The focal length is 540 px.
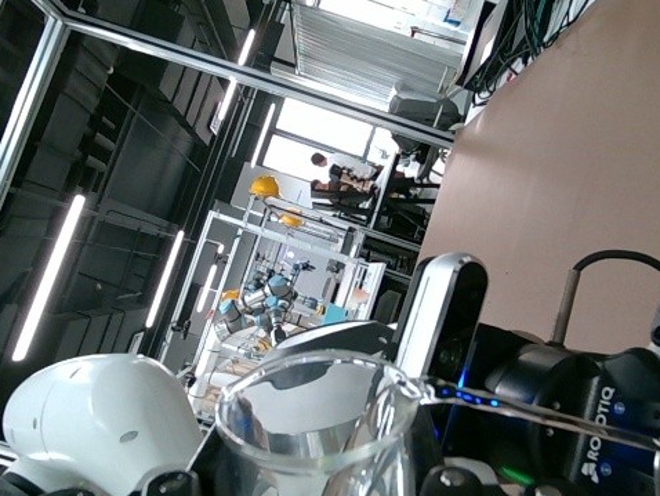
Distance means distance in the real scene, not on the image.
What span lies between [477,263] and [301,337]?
0.147 meters

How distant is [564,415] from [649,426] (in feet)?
0.119

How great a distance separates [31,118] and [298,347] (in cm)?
146.1

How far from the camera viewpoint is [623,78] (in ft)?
1.821

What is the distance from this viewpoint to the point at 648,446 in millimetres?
208

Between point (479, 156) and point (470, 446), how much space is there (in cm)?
90.9

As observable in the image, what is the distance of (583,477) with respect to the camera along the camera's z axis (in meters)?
0.240

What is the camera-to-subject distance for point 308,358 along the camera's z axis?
16.7 centimetres

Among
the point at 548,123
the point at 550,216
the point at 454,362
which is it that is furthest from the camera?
the point at 548,123

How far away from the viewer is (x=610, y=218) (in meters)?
0.496

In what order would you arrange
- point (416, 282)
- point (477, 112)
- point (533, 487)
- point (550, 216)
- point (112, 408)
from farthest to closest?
point (477, 112), point (550, 216), point (112, 408), point (416, 282), point (533, 487)

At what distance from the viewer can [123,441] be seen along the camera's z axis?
46.5 centimetres

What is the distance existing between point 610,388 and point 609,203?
1.043 ft

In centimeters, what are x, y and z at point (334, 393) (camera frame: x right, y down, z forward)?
(0.2, 4.4, 16.4)

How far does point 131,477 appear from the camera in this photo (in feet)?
1.492

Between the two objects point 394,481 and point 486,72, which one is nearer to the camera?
point 394,481

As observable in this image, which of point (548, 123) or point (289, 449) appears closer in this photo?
point (289, 449)

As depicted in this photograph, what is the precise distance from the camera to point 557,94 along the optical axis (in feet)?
2.457

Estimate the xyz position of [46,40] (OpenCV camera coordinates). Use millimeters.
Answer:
(-769, -563, 1473)

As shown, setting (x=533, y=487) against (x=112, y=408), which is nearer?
(x=533, y=487)

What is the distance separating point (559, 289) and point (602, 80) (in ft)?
0.855

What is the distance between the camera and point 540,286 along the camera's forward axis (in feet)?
2.004

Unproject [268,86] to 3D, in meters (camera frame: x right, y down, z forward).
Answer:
(-0.177, -0.468, 1.547)
